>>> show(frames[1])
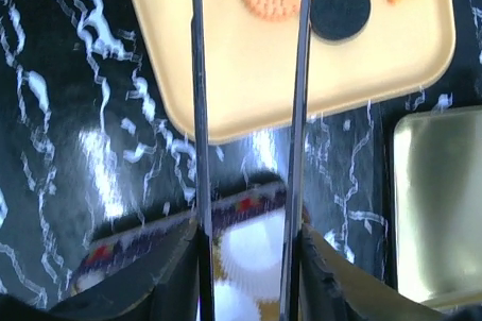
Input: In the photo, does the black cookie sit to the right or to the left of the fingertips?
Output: right
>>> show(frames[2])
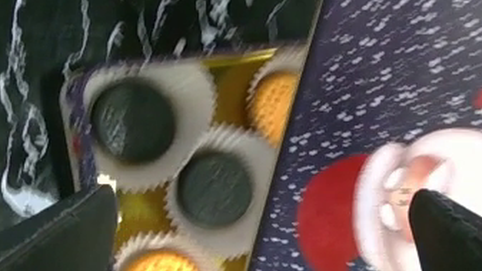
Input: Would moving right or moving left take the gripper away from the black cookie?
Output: right
